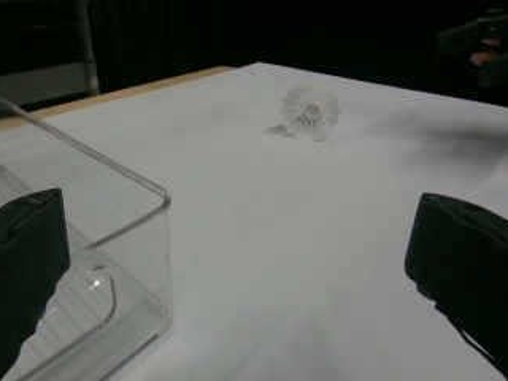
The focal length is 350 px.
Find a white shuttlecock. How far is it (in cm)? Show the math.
Location: (310, 110)
Edge pixels: (282, 107), (337, 116)
Size in the image = √((337 − 282)² + (116 − 107)²) = 56 px
Real size ≈ 6.2 cm
Distance = focal length × real size ÷ size in the image = 350 × 6.2 ÷ 56 = 38.8 cm
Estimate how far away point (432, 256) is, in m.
0.08
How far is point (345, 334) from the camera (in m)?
0.18
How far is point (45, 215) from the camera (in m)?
0.08
